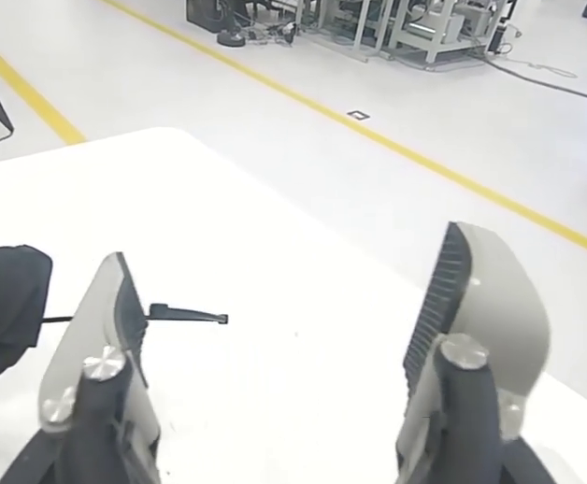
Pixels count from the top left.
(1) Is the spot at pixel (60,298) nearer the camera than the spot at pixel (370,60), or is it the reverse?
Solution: The spot at pixel (60,298).
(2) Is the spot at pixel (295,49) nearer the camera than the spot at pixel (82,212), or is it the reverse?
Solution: The spot at pixel (82,212).
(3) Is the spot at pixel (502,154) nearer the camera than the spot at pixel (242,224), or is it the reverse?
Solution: The spot at pixel (242,224).
